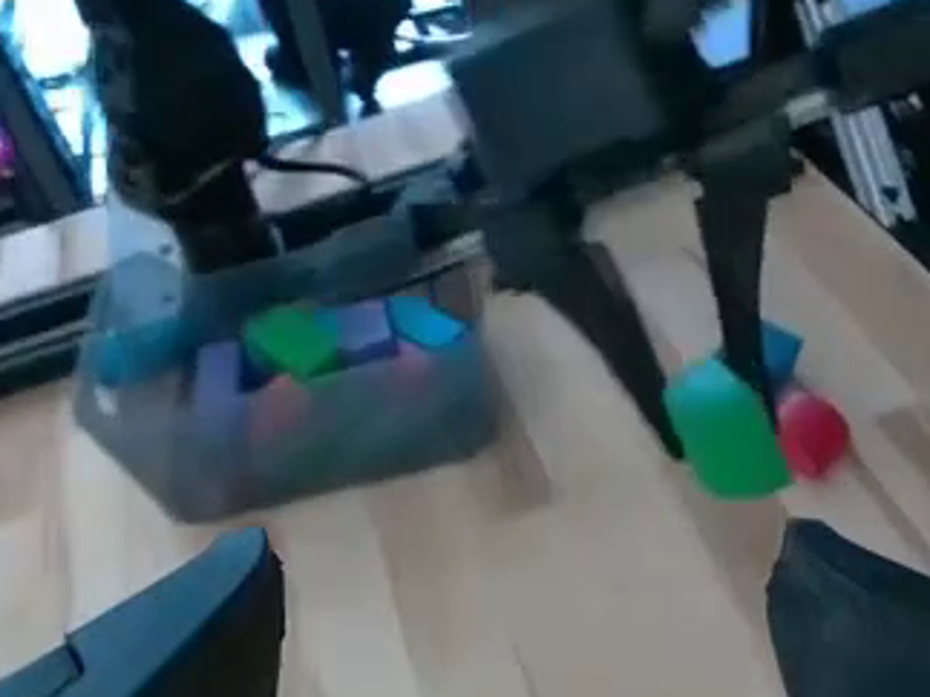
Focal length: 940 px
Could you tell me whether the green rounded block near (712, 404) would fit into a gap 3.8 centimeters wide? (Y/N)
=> Y.
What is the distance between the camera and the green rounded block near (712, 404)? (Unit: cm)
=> 25.9 centimeters.
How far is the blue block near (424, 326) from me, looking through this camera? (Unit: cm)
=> 49.4 centimeters.
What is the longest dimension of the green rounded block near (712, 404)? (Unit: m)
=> 0.041 meters.
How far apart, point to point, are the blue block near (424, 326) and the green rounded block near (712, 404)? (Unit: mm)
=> 253 millimeters.
